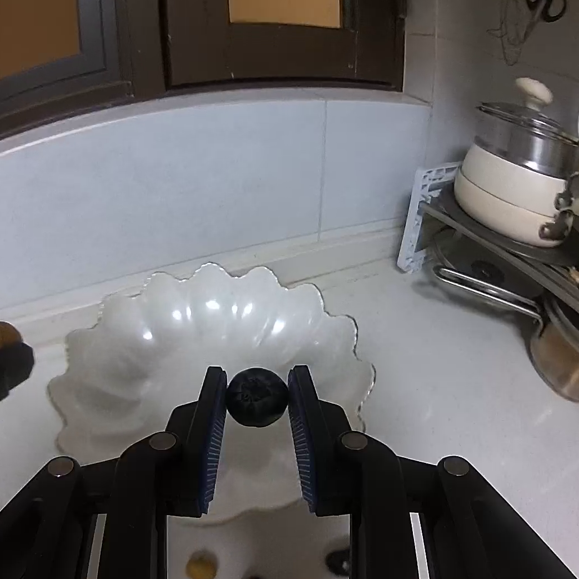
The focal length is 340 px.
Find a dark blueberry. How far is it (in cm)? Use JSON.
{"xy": [256, 398], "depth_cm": 11.4}
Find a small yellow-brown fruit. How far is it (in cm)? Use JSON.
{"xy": [202, 566], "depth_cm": 18.3}
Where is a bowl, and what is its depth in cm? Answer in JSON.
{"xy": [119, 363], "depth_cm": 33.6}
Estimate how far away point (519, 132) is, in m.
0.266
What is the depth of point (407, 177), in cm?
46.6
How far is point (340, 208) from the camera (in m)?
0.457
